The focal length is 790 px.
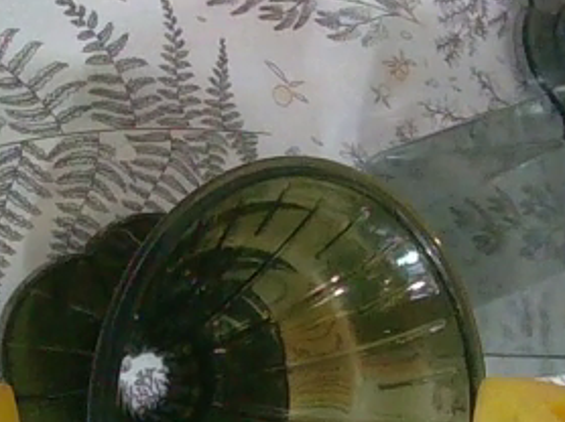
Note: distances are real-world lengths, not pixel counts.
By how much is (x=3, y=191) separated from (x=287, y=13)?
0.423 feet

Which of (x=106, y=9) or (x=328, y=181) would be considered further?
(x=106, y=9)

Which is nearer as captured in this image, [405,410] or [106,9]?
[405,410]

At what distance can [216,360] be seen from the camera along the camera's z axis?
238 millimetres

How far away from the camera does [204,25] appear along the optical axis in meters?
0.268

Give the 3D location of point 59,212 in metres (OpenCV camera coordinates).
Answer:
(-0.065, 0.000, 0.229)

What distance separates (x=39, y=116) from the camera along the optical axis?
0.228m

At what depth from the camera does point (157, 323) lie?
230mm

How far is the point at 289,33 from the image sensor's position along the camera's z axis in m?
0.292

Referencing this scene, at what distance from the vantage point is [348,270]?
0.209 meters

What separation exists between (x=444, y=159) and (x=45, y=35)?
126 millimetres

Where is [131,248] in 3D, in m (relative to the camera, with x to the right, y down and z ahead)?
(-0.044, 0.011, 0.229)

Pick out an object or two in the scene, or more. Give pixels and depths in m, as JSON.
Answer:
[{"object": "green dripper", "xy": [277, 392], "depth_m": 0.231}]

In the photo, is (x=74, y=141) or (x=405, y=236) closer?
(x=405, y=236)

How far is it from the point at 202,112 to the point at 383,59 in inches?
3.65

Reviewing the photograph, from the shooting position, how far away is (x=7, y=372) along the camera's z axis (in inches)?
8.25

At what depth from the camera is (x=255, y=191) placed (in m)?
0.176
